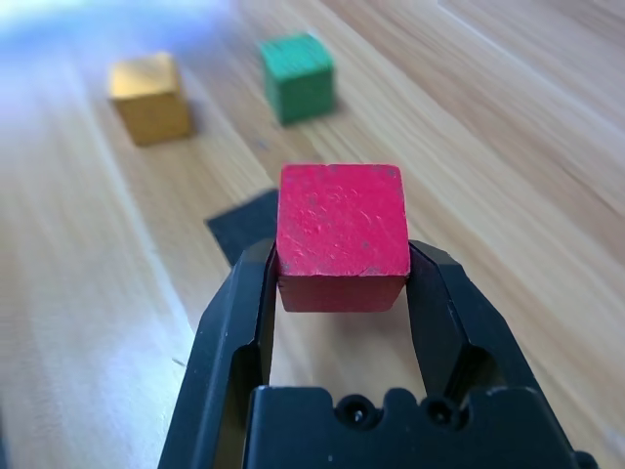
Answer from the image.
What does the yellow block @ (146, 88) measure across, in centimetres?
About 3.9 centimetres, judging by the image.
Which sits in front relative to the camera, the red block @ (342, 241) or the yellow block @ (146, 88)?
I'd say the red block.
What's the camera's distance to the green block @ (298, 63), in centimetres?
I'd estimate 24.8 centimetres.
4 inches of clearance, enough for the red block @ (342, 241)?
Yes.
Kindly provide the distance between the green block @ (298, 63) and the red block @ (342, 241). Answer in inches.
The distance is about 6.8 inches.
